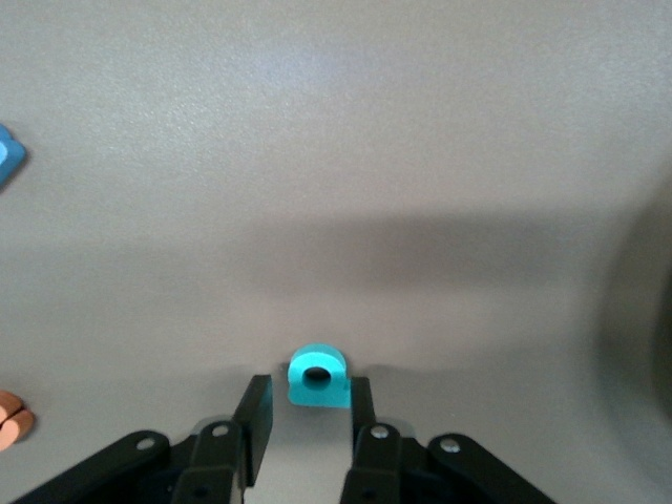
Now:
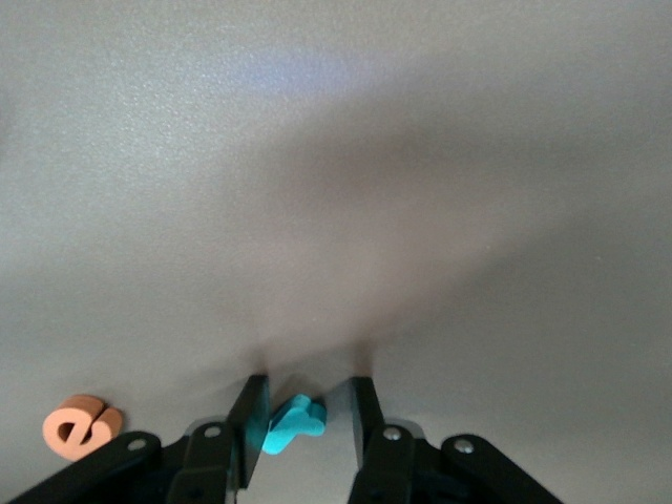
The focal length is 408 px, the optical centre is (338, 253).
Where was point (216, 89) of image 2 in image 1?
[205, 200]
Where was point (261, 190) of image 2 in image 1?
[214, 281]
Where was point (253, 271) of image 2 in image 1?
[187, 339]
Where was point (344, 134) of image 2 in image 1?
[289, 263]
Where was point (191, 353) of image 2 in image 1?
[114, 386]
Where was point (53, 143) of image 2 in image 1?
[65, 193]
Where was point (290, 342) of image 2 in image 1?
[197, 403]
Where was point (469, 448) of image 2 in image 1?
on the gripper
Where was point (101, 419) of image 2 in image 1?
[14, 418]
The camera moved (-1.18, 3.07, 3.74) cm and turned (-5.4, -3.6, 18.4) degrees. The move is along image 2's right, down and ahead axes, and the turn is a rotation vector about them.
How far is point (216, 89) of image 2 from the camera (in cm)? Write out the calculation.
Match in image 1: (205, 200)
Lens distortion: small
Without the rotation = (205, 200) rotated by (5.4, 3.6, -18.4) degrees = (215, 203)
Disparity in y = 203 - 89 = 114 px
Pixels from centre = 203 - 253 = -50 px
Depth = (focal length * move down - pixels from centre * move ahead) / disparity = (408 * 3.07 - (-50) * 3.74) / 114 = (1252.56 - (-187)) / 114 = 1439.56 / 114 = 12.6 cm
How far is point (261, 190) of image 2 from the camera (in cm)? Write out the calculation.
Match in image 1: (214, 281)
Lens distortion: small
Without the rotation = (214, 281) rotated by (5.4, 3.6, -18.4) degrees = (250, 276)
Disparity in y = 276 - 190 = 86 px
Pixels from centre = 276 - 253 = 23 px
Depth = (focal length * move down - pixels from centre * move ahead) / disparity = (408 * 3.07 - 23 * 3.74) / 86 = (1252.56 - 86.02) / 86 = 1166.54 / 86 = 13.6 cm
